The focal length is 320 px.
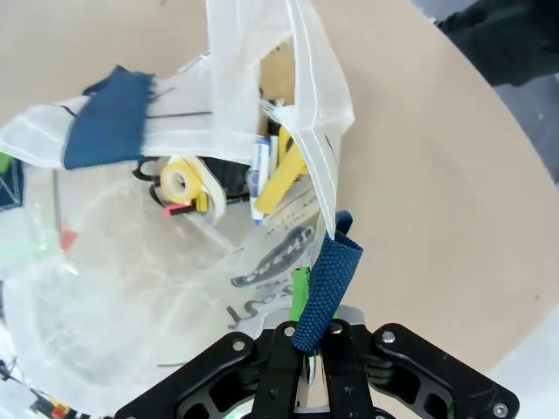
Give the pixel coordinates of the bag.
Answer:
(131, 289)

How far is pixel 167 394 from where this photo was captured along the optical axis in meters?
0.076

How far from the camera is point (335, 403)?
0.226 ft

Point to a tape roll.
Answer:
(179,183)

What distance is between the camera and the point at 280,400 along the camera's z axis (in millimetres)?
75

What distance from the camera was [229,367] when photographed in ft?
0.294

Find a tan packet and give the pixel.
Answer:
(279,74)

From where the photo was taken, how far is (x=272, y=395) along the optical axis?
78 millimetres
